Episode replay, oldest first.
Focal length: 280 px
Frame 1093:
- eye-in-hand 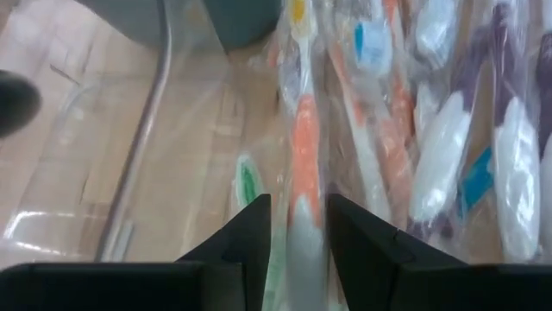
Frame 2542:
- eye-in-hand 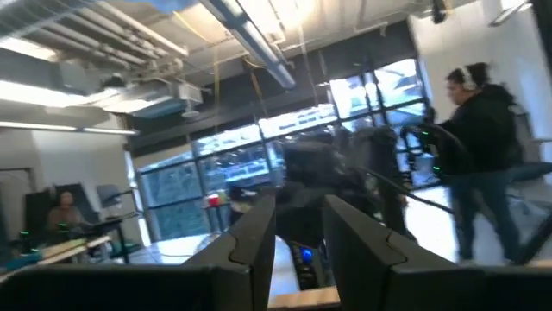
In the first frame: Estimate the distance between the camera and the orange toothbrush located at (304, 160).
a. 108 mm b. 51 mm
a
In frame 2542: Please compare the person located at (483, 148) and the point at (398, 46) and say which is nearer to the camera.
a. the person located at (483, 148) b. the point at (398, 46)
a
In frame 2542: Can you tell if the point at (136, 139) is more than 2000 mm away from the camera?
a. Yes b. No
a
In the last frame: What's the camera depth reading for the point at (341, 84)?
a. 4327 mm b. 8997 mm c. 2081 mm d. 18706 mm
a
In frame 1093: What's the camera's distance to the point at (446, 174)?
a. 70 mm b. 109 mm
b
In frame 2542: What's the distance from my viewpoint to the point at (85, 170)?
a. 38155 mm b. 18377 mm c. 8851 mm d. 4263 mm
d
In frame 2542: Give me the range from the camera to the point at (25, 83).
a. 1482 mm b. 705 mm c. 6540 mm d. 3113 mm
d
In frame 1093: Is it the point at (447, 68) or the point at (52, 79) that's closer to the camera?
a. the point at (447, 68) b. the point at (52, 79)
a
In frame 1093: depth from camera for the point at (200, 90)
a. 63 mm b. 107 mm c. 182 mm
c
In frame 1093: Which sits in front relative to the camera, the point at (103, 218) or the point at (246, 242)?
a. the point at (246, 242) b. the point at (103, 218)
a
